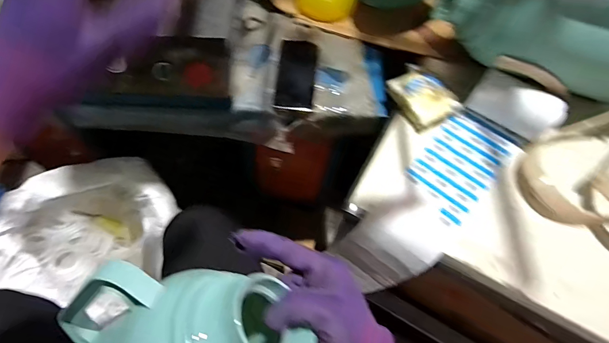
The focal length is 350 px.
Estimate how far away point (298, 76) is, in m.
0.650
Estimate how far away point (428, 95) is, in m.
0.590
